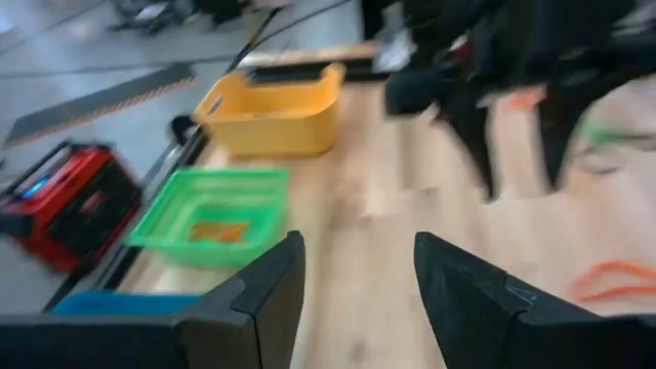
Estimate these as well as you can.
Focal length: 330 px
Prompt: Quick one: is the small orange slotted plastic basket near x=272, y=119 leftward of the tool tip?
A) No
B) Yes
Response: B)

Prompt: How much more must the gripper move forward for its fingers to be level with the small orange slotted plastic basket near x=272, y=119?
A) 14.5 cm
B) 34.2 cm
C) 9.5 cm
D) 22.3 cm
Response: B)

